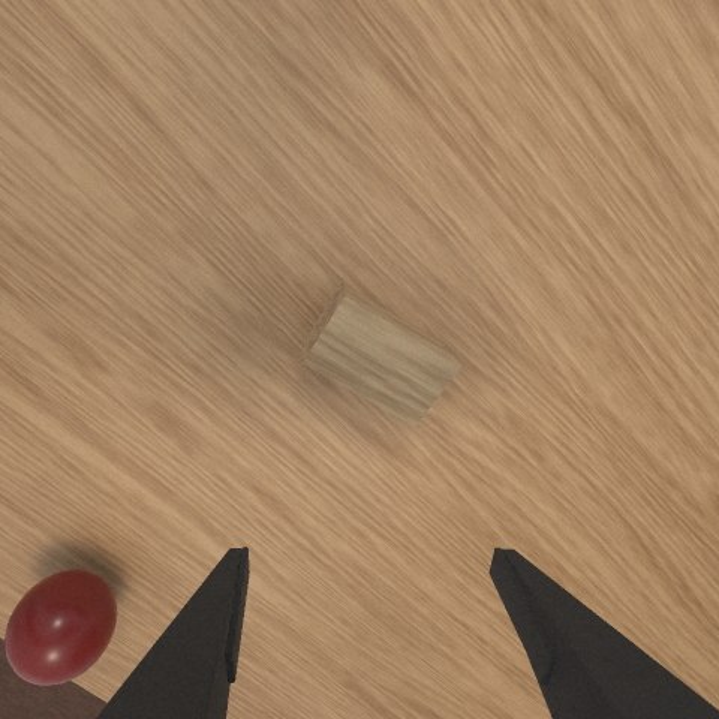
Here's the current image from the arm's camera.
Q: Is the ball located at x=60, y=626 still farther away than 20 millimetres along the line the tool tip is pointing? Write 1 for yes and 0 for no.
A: 1
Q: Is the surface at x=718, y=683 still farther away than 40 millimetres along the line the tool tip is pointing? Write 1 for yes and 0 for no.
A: 1
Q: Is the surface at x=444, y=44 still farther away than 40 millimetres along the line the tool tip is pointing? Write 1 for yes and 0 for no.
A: 1
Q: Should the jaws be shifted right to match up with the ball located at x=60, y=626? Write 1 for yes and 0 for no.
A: 0
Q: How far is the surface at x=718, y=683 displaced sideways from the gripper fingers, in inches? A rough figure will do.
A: Roughly 10 inches right.
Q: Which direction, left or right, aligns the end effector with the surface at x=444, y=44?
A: I'd say right.
